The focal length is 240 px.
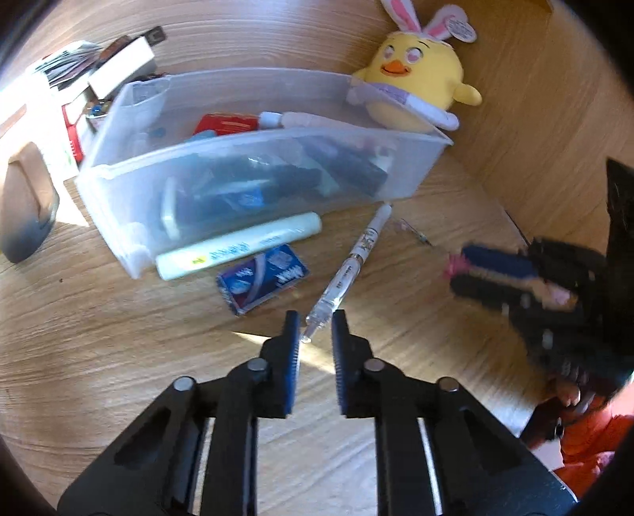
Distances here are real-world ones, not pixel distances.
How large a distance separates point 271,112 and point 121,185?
197mm

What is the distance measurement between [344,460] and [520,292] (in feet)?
0.431

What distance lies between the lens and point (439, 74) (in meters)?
0.224

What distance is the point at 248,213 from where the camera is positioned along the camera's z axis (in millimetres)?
142

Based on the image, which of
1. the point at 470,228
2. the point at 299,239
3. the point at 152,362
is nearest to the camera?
the point at 152,362

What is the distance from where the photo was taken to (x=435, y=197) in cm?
24.5

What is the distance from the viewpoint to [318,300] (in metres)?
0.137

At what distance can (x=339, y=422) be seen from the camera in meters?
0.104

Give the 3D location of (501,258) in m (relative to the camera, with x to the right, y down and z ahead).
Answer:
(0.114, 0.000, 0.120)

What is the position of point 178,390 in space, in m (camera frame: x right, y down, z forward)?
(-0.044, 0.042, 0.060)

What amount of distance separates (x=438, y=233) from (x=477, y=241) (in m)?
0.058

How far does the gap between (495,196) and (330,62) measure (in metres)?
0.336

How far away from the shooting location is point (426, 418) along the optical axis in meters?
0.059

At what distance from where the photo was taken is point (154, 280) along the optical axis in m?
0.123

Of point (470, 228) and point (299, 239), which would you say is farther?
point (470, 228)

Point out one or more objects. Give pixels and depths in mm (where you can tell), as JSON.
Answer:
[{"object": "white printed barrel", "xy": [356, 257], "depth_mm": 156}, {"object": "pale green tube", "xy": [237, 246], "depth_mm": 137}, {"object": "yellow chick plush", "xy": [420, 83], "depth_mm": 237}, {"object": "blue packet", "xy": [262, 278], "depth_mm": 135}, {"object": "clear plastic bin", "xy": [411, 171]}]

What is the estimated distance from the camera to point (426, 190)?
0.811ft

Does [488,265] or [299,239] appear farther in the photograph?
[299,239]
